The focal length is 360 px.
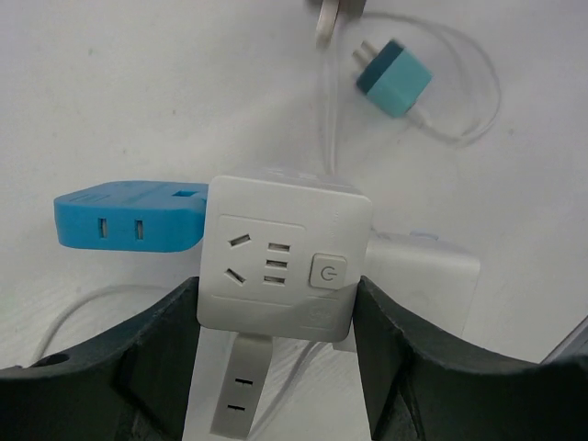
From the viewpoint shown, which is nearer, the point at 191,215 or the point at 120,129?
the point at 191,215

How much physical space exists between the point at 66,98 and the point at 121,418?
0.786 feet

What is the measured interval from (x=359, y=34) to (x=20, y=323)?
0.33 meters

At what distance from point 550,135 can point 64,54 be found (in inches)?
16.23

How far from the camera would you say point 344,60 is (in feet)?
0.98

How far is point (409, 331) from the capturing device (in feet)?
0.29

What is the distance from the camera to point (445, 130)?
307 millimetres

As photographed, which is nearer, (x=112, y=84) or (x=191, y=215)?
(x=191, y=215)

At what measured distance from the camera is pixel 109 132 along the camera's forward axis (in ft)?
0.80

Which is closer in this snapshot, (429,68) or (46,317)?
(46,317)

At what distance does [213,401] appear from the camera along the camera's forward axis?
22.4 centimetres

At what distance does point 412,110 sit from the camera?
0.30 m

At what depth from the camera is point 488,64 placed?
1.098ft

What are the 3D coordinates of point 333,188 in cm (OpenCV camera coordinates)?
(1.2, -1.2, 12.8)

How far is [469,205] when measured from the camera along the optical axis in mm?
297

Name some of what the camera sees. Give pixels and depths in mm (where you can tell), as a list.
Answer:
- blue adapter (129,219): 123 mm
- thin white cable (499,95)

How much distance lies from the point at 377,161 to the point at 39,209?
0.24 meters

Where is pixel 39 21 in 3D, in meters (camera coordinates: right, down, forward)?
(-0.182, -0.141, 0.248)
